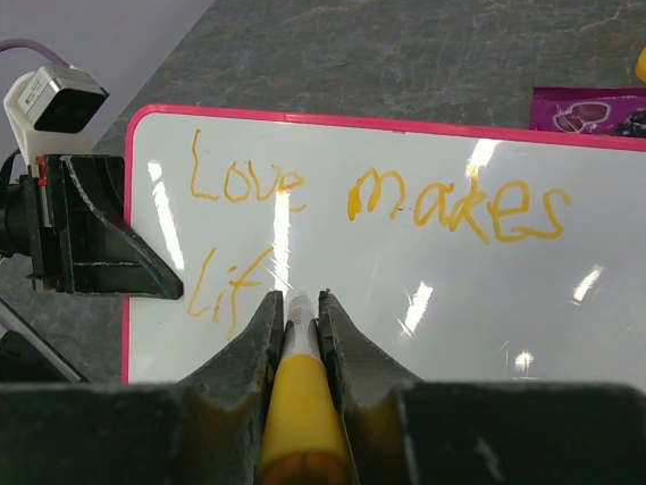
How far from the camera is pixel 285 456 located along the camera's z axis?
2.58 inches

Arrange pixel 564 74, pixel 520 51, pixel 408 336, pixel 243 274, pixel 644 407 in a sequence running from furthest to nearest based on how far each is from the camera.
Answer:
pixel 520 51
pixel 564 74
pixel 243 274
pixel 408 336
pixel 644 407

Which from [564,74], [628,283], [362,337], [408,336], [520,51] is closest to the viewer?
[362,337]

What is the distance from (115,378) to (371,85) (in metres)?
0.441

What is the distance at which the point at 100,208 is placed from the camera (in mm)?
304

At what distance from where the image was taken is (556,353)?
22.5 centimetres

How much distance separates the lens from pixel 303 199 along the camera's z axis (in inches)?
10.53

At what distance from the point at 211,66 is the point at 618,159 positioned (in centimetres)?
61.0

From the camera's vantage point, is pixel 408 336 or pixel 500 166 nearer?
pixel 500 166

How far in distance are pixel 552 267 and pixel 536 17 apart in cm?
40.7

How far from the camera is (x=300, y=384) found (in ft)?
0.282

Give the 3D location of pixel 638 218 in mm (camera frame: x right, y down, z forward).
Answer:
(145, -11, 207)

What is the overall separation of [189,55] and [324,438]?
0.765m

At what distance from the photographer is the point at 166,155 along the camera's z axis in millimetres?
299

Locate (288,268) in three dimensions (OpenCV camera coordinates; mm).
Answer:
(-21, 16, 276)

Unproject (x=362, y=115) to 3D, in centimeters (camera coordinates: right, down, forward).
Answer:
(4.6, -14.8, 52.1)

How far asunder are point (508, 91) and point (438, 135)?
28.6 cm

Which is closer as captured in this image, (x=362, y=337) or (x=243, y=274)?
(x=362, y=337)

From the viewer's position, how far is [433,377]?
0.250 m

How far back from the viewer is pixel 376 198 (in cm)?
25.1

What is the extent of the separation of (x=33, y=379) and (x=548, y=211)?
503 mm

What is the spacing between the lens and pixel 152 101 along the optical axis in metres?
0.699

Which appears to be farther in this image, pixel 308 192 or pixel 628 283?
pixel 308 192
